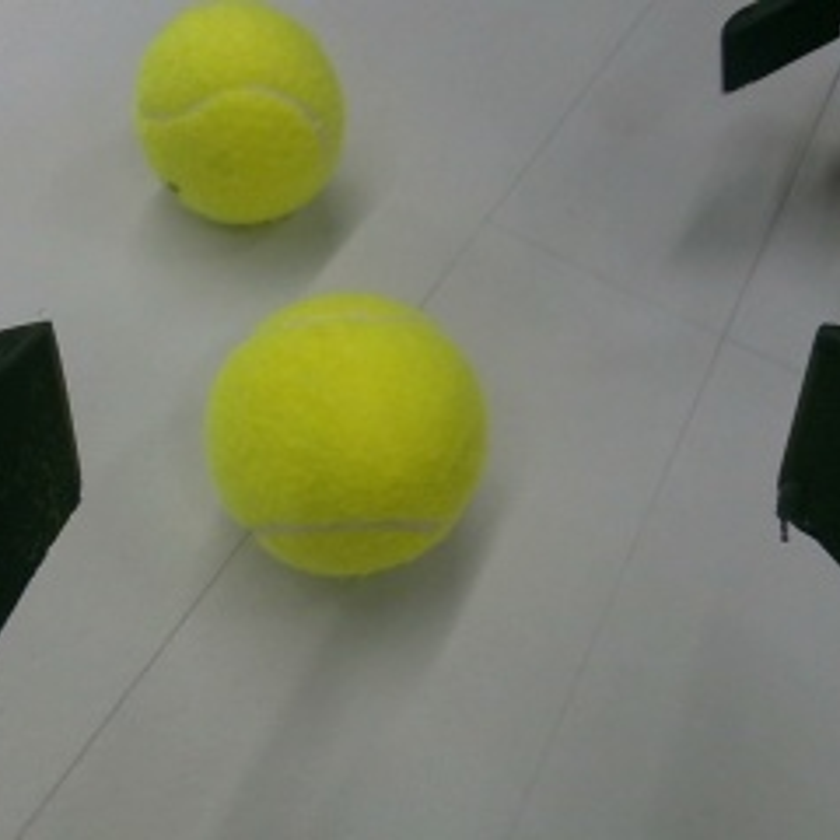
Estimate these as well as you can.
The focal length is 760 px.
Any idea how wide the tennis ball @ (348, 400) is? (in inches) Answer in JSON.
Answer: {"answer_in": 2.4}
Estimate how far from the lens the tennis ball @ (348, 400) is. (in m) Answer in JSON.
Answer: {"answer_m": 0.154}
